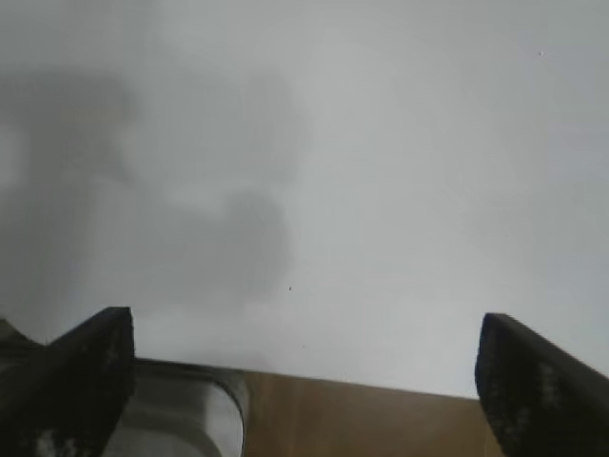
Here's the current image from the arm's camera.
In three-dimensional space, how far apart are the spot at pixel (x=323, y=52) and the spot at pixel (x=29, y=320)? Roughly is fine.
Roughly 23 cm.

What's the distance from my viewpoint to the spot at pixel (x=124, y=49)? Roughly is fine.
Roughly 29 cm.

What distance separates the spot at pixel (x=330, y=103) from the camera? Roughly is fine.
Roughly 29 cm.

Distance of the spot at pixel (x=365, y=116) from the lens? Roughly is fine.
Roughly 29 cm.

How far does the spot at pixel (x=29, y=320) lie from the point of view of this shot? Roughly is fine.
Roughly 28 cm.

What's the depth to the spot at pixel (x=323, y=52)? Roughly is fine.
Roughly 29 cm.

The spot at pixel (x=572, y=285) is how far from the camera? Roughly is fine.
Roughly 28 cm.

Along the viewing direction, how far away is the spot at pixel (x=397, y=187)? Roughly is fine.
Roughly 29 cm.

